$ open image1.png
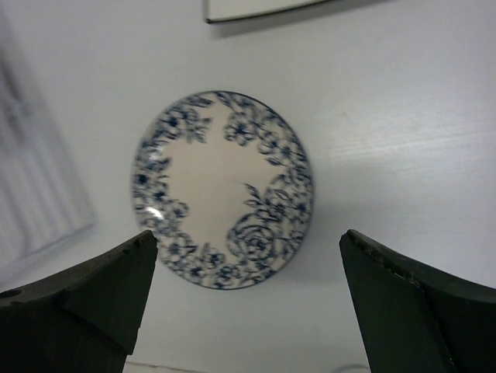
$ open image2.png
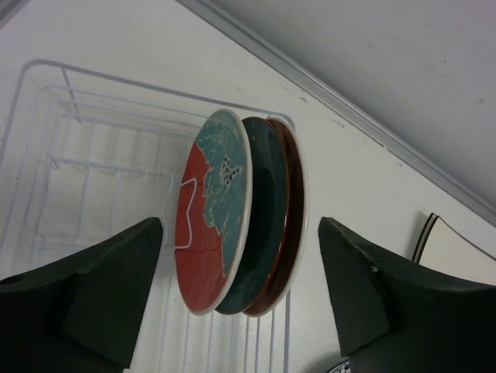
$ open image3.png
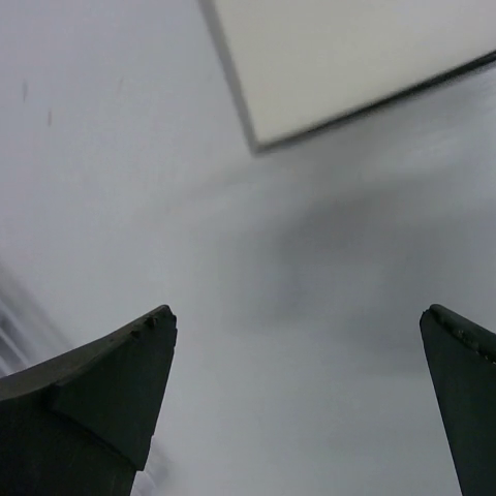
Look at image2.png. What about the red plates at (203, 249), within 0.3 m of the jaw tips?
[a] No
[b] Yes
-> b
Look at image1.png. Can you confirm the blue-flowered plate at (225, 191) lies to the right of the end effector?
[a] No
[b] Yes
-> a
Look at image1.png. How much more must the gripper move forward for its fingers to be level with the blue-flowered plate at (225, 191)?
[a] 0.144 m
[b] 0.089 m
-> a
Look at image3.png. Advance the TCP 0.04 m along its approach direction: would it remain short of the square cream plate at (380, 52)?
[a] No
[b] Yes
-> b
